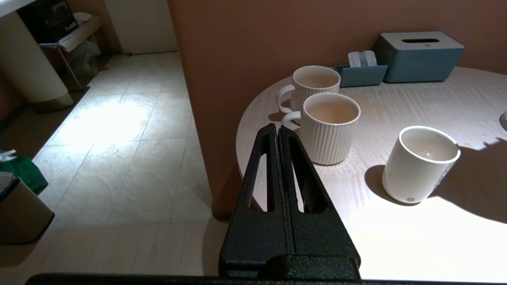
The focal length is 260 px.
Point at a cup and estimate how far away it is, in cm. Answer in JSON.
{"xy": [420, 164], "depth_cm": 32.8}
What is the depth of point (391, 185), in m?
0.383
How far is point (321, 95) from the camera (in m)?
0.458
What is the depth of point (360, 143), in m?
0.499
